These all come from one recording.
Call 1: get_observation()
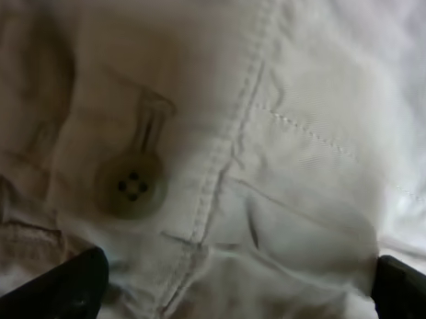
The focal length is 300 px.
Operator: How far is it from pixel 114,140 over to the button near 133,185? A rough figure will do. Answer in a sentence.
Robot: The actual distance between pixel 114,140 and the button near 133,185 is close to 14mm.
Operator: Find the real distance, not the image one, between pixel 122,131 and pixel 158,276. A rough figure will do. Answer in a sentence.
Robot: Measured in 3D, the distance from pixel 122,131 to pixel 158,276 is 45mm.
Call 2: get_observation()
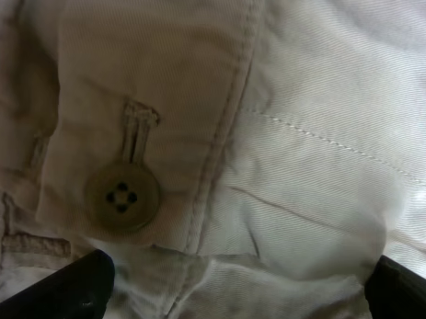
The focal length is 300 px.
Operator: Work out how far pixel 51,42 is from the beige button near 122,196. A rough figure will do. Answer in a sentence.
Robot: Pixel 51,42 and the beige button near 122,196 sit about 51mm from each other.
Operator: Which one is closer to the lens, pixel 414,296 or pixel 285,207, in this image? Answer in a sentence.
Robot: Depth-wise, of pixel 414,296 and pixel 285,207, the nearer is pixel 414,296.
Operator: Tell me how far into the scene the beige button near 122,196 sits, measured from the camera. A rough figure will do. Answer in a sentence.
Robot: Along the camera's viewing axis, the beige button near 122,196 is 97mm out.
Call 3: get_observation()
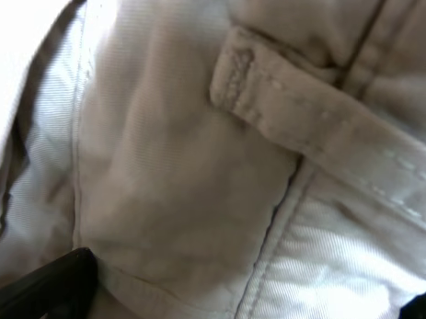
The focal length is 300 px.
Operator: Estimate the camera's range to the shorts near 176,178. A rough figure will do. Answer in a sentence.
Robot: The picture puts the shorts near 176,178 at a depth of 76mm.
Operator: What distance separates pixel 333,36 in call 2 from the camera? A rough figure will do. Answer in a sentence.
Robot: The range from the camera to pixel 333,36 in call 2 is 87mm.
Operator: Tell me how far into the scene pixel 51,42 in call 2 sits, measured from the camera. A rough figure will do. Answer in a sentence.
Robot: From where the picture was taken, pixel 51,42 in call 2 is about 94mm away.
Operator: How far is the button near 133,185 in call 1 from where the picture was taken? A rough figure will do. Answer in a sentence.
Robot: The z-distance from the camera to the button near 133,185 in call 1 is 87mm.
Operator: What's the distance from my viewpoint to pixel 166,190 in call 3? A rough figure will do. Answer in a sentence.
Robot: In camera coordinates, pixel 166,190 in call 3 has a depth of 77mm.
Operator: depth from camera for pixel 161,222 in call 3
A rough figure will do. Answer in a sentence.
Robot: Looking through the camera, pixel 161,222 in call 3 is about 80mm away.
